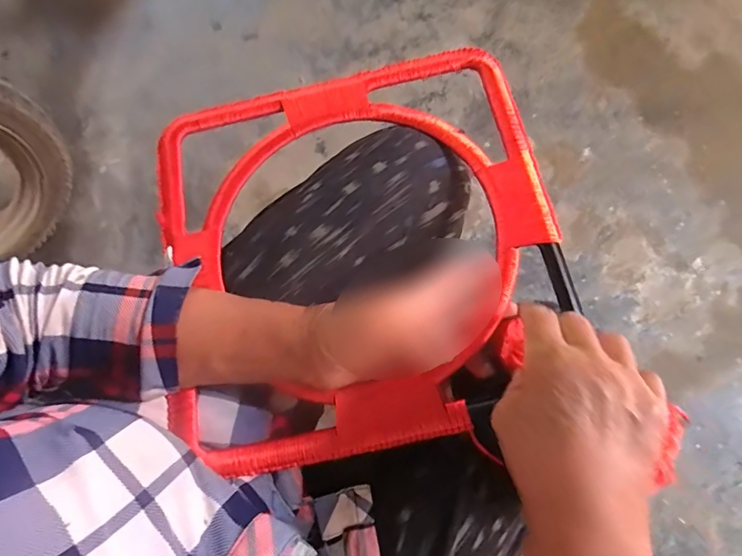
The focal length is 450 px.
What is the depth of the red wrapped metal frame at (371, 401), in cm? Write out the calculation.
Edge pixels: (169, 407), (582, 307)
Real span ~ 36.3 cm
Apparent span = sqrt((582 - 169)**2 + (407 - 307)**2) = 425 px
Distance from the camera = focal length * real span / apparent span = 450 * 36.3 / 425 = 38.4 cm
